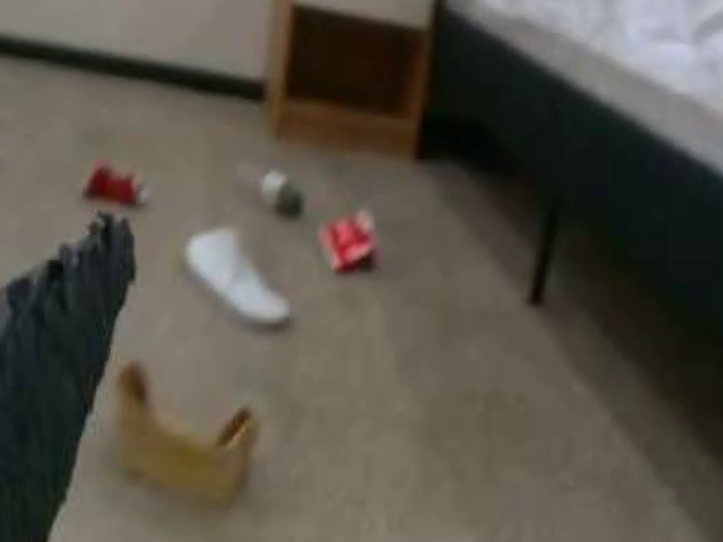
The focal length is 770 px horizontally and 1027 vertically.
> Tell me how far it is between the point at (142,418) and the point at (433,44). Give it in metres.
1.424
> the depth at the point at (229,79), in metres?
2.318
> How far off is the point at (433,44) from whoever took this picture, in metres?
2.075
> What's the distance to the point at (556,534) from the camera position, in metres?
0.934
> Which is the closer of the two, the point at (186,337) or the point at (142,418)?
point at (142,418)
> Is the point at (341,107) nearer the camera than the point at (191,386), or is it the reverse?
point at (191,386)
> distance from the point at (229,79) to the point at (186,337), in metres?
1.282
